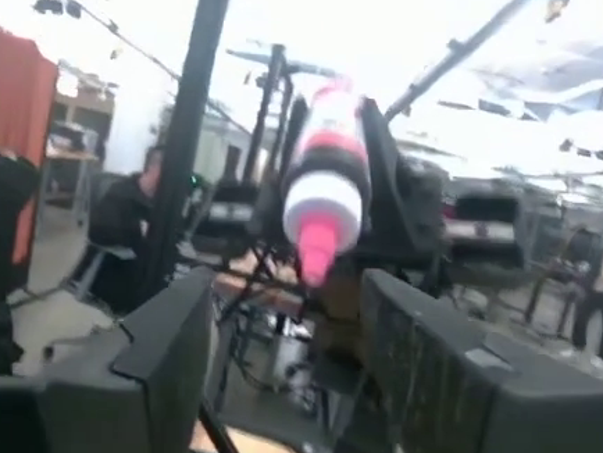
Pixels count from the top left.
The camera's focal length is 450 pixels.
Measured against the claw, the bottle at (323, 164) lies right.
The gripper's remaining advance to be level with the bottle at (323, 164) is 94 mm.
